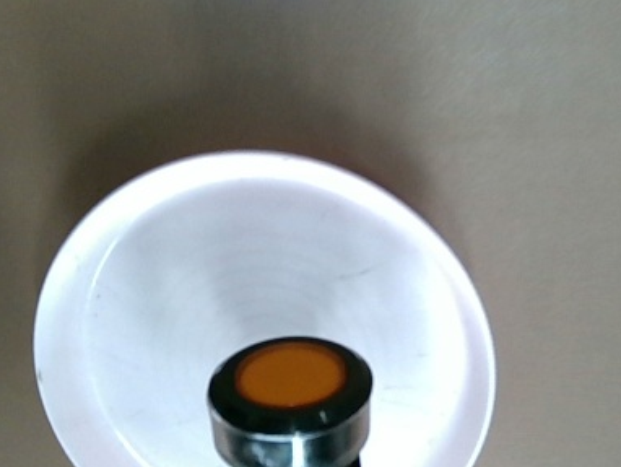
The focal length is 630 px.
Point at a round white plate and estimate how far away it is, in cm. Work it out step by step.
Location: (220, 253)
Endpoints: (34, 346), (489, 337)
Size in pixels = √((489 - 34)² + (346 - 337)²) = 455 px
Actual size ≈ 18.3 cm
Distance = focal length × actual size / size in pixels = 630 × 18.3 / 455 = 25.3 cm
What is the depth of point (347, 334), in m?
0.26
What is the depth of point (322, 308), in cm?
25.8
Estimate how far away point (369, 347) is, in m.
0.26
